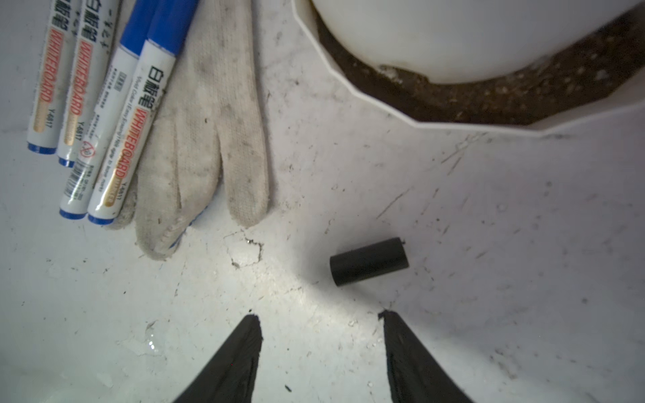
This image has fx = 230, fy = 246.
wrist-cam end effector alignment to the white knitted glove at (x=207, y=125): Left by 2.3 in; up by 2.5 in.
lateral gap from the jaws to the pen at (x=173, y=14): Left by 2.7 in.
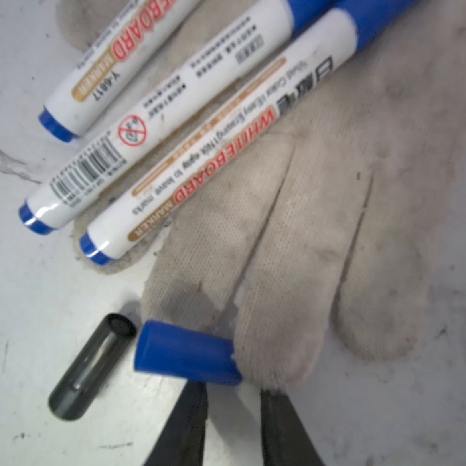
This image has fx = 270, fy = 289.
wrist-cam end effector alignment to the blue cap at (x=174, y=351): Left by 0.6 in; up by 0.9 in.
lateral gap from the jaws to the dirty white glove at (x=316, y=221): Right by 1.2 in.
